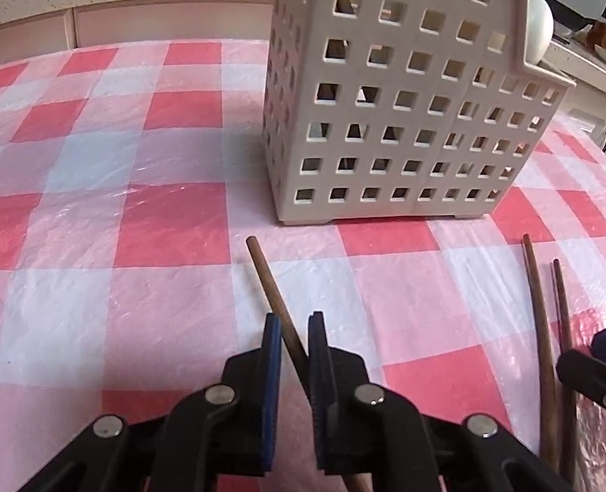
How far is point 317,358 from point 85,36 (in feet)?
1.348

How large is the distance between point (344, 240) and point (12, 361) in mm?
168

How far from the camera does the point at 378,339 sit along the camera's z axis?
5.96 inches

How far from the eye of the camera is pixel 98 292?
0.142 meters

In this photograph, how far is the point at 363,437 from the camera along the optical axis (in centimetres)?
7.1

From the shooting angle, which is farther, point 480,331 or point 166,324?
point 480,331

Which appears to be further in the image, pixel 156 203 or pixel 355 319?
pixel 156 203

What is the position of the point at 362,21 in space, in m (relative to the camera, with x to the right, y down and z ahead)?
(0.021, -0.075, 0.105)

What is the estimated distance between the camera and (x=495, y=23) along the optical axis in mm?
108

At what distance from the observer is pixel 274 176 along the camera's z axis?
183 mm

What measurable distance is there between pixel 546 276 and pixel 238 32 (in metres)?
0.369

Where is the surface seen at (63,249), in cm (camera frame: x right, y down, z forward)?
(-11.7, 0.2, 15.1)

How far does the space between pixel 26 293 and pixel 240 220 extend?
0.374 feet

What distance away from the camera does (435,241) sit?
0.641 feet

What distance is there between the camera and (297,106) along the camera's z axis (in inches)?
5.13

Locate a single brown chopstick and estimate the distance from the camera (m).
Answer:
(272,290), 0.154 m

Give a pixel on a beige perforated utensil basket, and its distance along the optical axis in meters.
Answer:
(390, 95), 0.132 meters

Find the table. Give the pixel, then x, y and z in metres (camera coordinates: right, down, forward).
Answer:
(31,231), at (-0.143, -0.006, 0.154)

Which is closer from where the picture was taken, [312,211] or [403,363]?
[403,363]

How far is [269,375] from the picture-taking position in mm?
88
